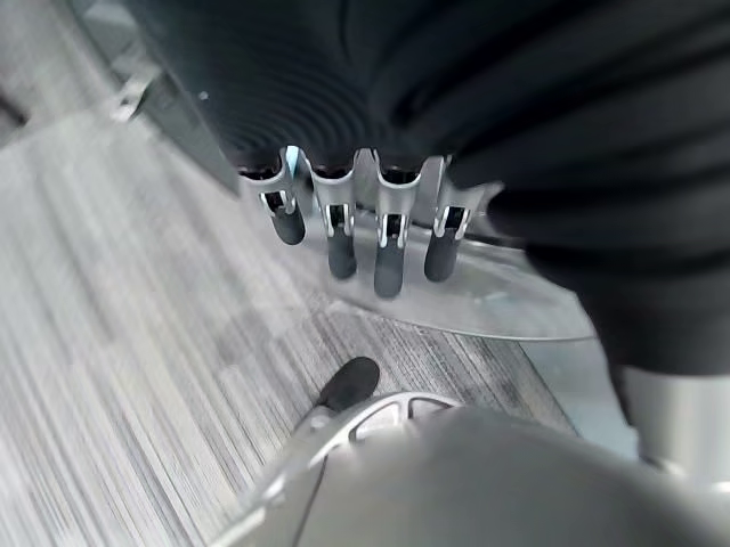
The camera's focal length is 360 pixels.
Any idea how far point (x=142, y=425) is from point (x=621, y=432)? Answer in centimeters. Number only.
67.4
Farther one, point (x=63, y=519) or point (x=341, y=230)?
point (x=63, y=519)
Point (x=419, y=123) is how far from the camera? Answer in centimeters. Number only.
6.6
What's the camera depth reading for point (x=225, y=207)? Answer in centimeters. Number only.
58.9
